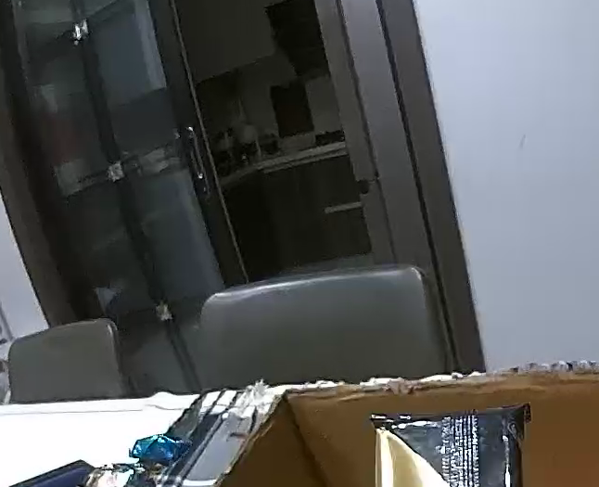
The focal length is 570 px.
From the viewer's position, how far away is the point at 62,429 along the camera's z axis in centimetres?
84.8

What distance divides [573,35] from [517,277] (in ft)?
2.005

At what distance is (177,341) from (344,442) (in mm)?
1718

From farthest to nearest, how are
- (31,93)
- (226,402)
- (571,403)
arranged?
(31,93) > (226,402) > (571,403)

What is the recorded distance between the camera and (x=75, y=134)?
1.890 meters

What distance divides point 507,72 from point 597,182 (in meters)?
0.329

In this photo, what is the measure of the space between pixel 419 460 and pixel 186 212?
5.691 feet

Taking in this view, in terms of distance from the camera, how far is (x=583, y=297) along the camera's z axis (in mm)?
1282

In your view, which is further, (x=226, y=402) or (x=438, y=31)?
(x=438, y=31)

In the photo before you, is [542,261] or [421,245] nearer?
[542,261]

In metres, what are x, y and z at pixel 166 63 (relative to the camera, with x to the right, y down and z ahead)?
(-0.416, -0.542, 1.633)

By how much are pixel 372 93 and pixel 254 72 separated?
2606 millimetres

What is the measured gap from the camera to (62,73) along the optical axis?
1.835 m

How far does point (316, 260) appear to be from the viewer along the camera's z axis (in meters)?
3.732

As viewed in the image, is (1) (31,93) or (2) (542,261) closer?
(2) (542,261)

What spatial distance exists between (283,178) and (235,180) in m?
0.328

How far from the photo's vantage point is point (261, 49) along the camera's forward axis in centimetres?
369.9

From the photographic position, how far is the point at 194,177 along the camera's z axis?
5.662ft

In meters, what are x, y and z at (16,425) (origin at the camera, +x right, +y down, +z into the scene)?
(-0.546, 0.294, 0.938)

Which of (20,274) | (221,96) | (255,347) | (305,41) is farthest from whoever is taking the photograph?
(221,96)

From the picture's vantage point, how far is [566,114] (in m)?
1.172

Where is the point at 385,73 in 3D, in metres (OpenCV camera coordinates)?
(0.199, -0.441, 1.425)

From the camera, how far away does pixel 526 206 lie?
1.276 m
